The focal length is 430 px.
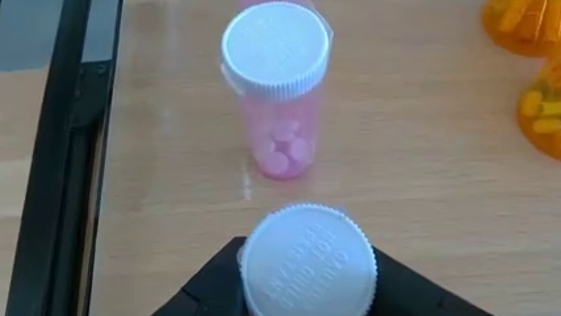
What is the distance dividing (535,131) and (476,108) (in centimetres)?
2.2

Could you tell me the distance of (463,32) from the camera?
0.189 metres

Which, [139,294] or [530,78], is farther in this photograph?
[530,78]

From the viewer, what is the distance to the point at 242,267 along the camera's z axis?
0.084 meters

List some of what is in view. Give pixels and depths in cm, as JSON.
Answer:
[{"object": "white-capped bottle", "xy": [308, 274], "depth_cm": 8.6}]

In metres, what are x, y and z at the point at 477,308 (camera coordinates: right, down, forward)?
(0.032, 0.024, 0.068)

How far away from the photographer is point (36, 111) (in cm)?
35.8

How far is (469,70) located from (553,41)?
0.033 meters

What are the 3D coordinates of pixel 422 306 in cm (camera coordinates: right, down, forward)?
(2.3, 2.4, 6.9)

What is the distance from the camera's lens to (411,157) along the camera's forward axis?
16.4 centimetres

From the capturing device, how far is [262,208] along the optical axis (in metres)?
0.157

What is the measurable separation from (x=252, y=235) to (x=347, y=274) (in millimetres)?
21

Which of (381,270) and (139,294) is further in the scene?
(139,294)

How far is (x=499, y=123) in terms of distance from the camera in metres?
0.169

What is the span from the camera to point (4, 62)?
59.46 inches

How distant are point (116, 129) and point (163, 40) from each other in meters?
0.048

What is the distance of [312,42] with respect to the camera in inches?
4.43

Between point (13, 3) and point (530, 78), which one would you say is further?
point (13, 3)
